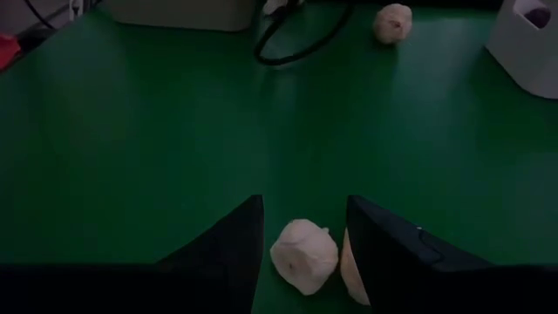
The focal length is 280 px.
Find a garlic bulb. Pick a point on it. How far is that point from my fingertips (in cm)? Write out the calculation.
Where the fingertips would meet: at (309, 207), depth ≈ 10.9 cm
Garlic bulb: at (303, 255), depth ≈ 13.9 cm
Ahead = object depth − fingertip depth = 13.9 − 10.9 = 3.0 cm
Right of the fingertips ≈ 0.0 cm
Down from the fingertips ≈ 2.9 cm
Distance = √(ahead² + right² + down²) = √(3.0² + 0.0² + 2.9²) = 4.2 cm
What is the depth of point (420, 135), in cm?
23.9
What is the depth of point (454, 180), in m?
0.21
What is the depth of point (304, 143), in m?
0.23
